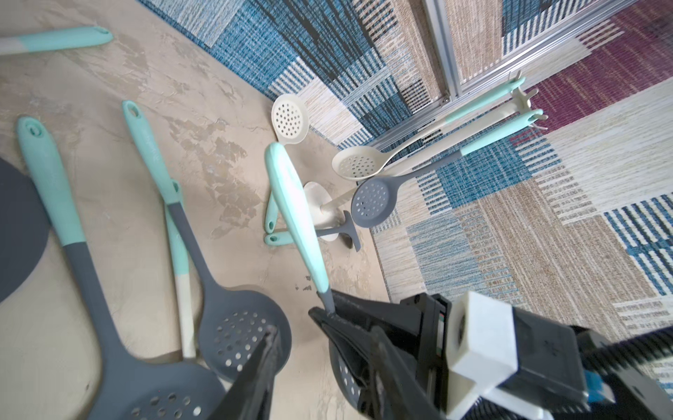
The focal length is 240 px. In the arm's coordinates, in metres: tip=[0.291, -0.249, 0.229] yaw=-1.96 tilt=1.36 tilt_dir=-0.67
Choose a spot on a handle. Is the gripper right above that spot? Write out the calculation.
Handle: at (136, 121)
Going straight down, the gripper lands at: (120, 386)
Error right in the picture ≈ -0.103 m (as if seen from straight overhead; perspective puts the point's pixel right of the landing spot)
Error up in the picture ≈ 0.202 m
Picture right, in the arm's axes = (cos(yaw), sin(yaw)) = (cos(-1.96), sin(-1.96)) = (-0.379, -0.925)
Picture up, in the arm's axes = (-sin(yaw), cos(yaw)) = (0.925, -0.379)
Move = error right × picture right + error up × picture up = -0.103 × (-0.379, -0.925) + 0.202 × (0.925, -0.379) = (0.226, 0.019) m
New position = tip + move = (0.291, -0.249) + (0.226, 0.019) = (0.517, -0.230) m
Length of the move = √(0.226² + 0.019²) = 0.227 m
Lined up (within 0.02 m)? 0.227 ≥ 0.02, so no
